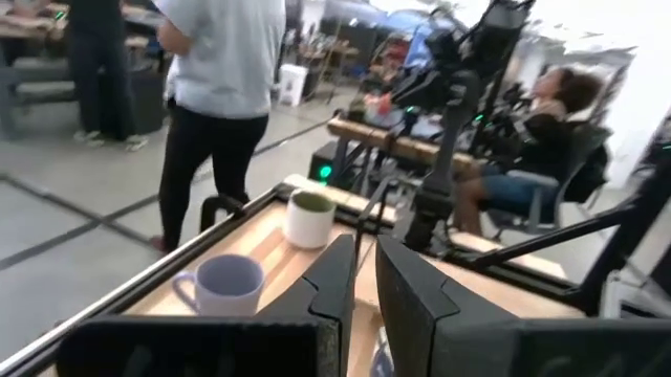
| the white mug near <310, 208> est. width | 3.7 inches |
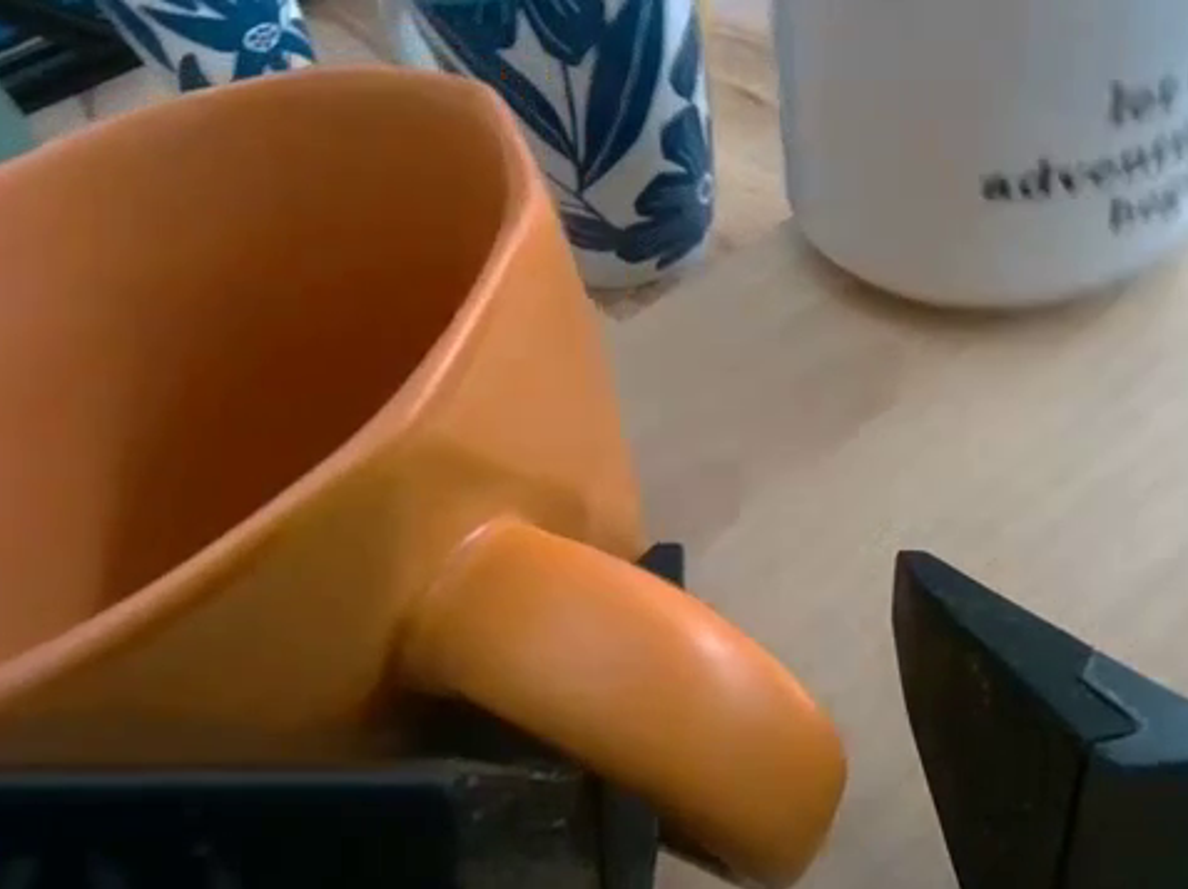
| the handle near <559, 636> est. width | 0.6 inches |
